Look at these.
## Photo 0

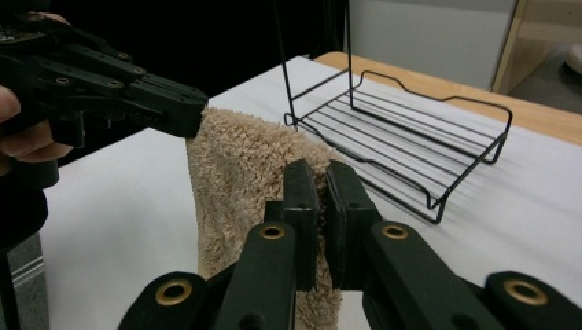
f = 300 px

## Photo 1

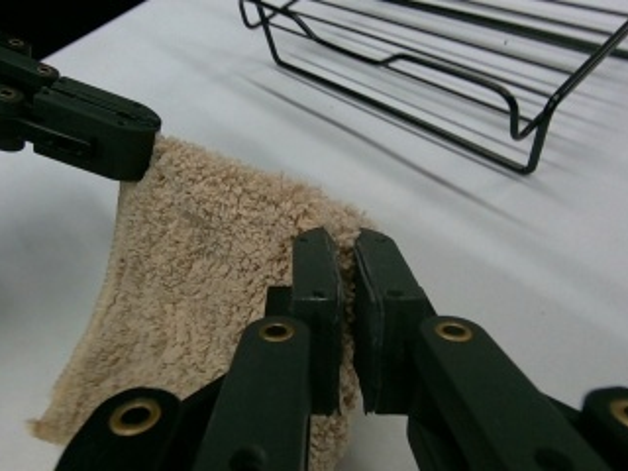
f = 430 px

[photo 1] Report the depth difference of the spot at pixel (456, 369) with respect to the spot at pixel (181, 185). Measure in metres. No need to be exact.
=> -0.09 m.
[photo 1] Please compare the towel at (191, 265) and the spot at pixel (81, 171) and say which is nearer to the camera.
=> The towel at (191, 265).
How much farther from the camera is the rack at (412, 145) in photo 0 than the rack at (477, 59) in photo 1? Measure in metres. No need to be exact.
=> 0.09 m.
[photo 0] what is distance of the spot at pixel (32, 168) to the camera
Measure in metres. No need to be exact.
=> 0.20 m.
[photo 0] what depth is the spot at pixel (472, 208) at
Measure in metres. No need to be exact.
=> 0.28 m.
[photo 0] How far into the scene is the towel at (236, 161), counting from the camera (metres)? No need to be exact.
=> 0.15 m.
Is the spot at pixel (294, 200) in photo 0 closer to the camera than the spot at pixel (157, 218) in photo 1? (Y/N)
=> Y.
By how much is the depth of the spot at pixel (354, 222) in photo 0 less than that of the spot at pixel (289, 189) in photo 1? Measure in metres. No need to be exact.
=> 0.05 m.
